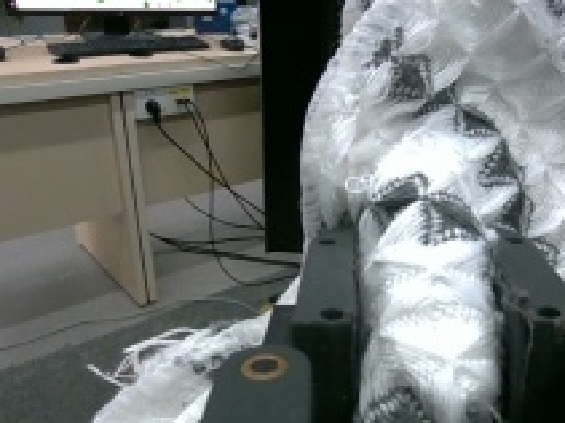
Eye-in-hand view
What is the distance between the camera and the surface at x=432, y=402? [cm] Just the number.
7.1
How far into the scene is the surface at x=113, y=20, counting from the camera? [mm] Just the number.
1925
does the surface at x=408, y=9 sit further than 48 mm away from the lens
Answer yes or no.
Yes
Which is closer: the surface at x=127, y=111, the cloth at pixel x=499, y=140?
cloth at pixel x=499, y=140
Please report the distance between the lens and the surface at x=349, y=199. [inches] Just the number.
4.4
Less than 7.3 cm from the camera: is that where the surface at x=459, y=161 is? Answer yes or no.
No
